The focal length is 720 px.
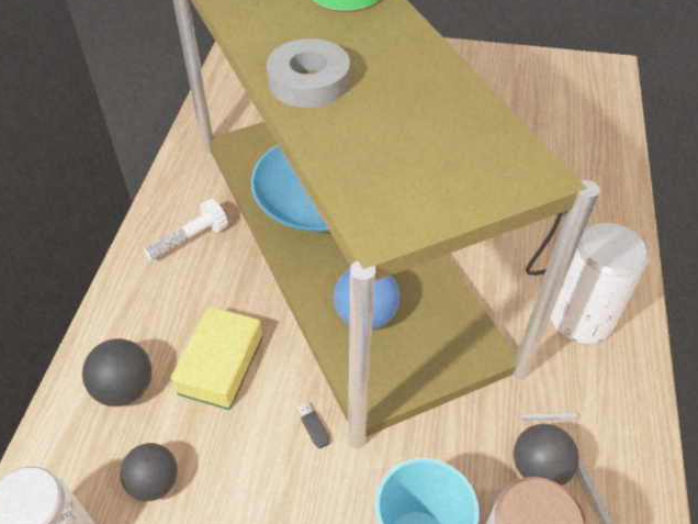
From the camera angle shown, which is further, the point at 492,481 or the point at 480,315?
the point at 480,315

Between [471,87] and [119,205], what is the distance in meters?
1.076

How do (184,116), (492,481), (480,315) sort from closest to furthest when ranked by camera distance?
(492,481), (480,315), (184,116)

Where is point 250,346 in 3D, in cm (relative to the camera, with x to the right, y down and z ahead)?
(-10.0, 8.6, 72.8)

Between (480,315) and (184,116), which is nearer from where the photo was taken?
(480,315)

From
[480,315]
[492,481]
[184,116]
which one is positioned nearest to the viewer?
[492,481]

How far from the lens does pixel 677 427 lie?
70.6cm

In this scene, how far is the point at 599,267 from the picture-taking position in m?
0.676

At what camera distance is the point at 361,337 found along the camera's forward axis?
53.9cm

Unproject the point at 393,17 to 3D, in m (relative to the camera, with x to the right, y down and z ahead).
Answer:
(0.042, -0.231, 0.683)

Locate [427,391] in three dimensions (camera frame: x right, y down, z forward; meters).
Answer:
(0.076, 0.126, 0.708)

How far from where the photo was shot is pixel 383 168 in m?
0.552

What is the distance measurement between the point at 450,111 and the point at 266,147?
1.266 ft

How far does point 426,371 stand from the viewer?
2.368 feet

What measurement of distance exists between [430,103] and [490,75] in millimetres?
495

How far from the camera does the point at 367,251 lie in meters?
0.500

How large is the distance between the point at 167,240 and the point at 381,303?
27.3cm

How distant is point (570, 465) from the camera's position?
0.631 meters

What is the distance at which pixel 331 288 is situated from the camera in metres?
0.787

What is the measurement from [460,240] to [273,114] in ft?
0.630

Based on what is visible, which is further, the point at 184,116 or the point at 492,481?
the point at 184,116

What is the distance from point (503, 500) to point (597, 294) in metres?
0.251

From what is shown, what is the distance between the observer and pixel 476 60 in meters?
1.078
